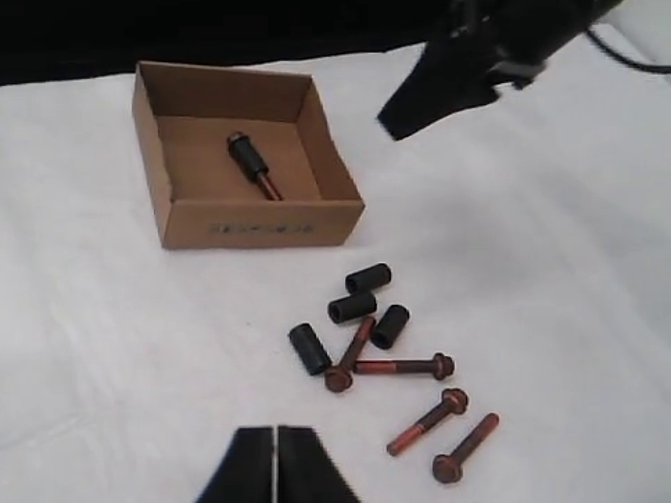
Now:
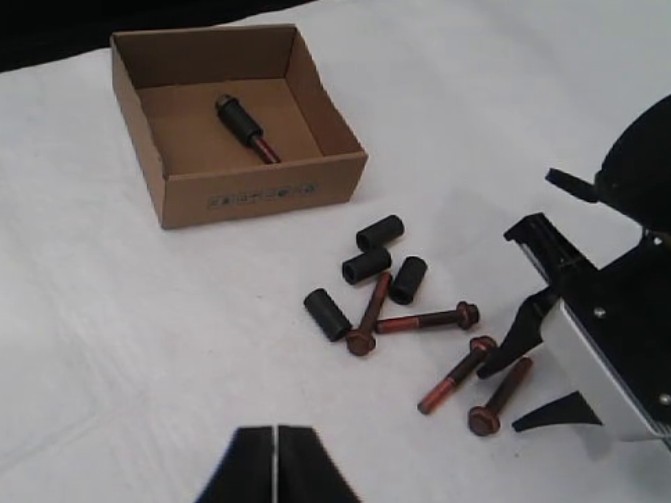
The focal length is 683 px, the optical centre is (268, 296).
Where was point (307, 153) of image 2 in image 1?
[308, 195]
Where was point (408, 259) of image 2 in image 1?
[392, 307]
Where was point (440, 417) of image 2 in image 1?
[406, 460]
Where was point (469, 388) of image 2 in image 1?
[436, 436]
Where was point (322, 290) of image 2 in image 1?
[307, 325]
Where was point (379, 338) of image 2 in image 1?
[356, 378]
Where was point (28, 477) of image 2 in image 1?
[4, 469]
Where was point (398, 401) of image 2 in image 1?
[368, 439]
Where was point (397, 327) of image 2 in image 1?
[374, 369]
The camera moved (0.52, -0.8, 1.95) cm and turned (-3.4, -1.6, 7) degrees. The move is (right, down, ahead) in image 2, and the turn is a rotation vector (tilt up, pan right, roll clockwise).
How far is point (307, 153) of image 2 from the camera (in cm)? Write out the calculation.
Match in image 1: (308, 195)
Lens distortion: small
Without the rotation = (308, 195) rotated by (3.4, 1.6, -7) degrees = (312, 148)
Disparity in x = 312 - 307 = 5 px, too small to triangulate
Depth by eye: about 53.6 cm
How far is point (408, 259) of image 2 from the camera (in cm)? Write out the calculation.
Match in image 1: (392, 307)
Lens distortion: small
Without the rotation = (392, 307) rotated by (3.4, 1.6, -7) degrees = (410, 250)
Disparity in y = 250 - 259 = -9 px, too small to triangulate
Depth by eye: about 48.1 cm
